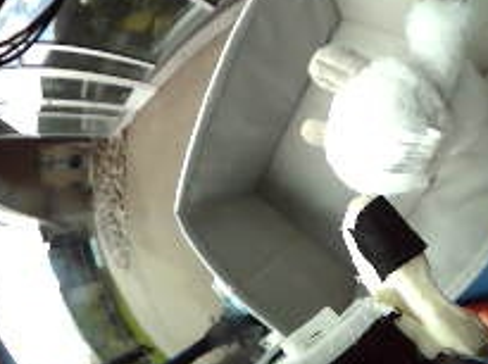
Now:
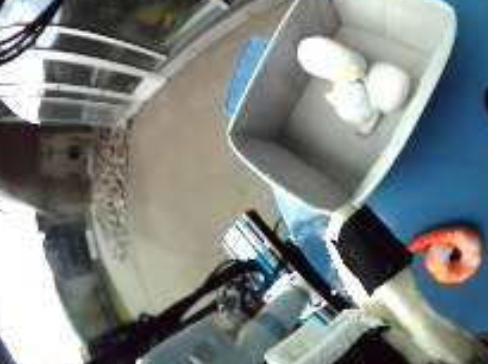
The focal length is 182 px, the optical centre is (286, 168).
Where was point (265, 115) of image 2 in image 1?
[232, 171]
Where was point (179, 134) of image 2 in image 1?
[173, 146]
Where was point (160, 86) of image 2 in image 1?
[151, 96]
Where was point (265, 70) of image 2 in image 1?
[215, 112]
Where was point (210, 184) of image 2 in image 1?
hidden
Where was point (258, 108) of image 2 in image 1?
[217, 167]
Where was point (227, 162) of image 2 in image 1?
hidden
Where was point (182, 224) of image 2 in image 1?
[181, 238]
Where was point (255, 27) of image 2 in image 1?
hidden
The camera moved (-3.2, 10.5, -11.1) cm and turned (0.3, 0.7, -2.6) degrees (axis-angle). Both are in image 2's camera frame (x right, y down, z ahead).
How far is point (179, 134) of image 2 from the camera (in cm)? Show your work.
Same point in image 1: (173, 146)
Lens distortion: too large to triangulate
Depth ~ 198.0 cm
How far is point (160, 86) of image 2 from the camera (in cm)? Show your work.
Same point in image 1: (151, 96)
Lens distortion: too large to triangulate
Depth ~ 228.9 cm
